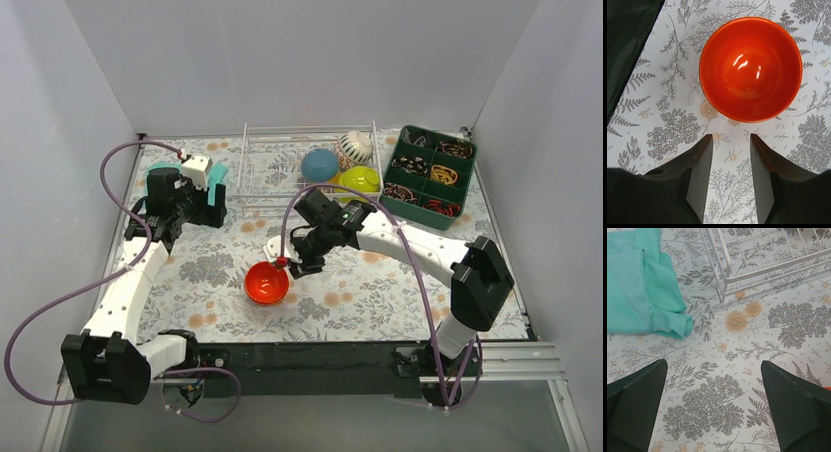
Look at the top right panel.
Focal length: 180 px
**Left or right: where is the red-orange bowl at (751, 70) relative to the jaws?**
right

**In the approach direction, what's the distance between the fingertips and the red-orange bowl at (751, 70) (inches)? Roughly is fine. Just the number.**
4

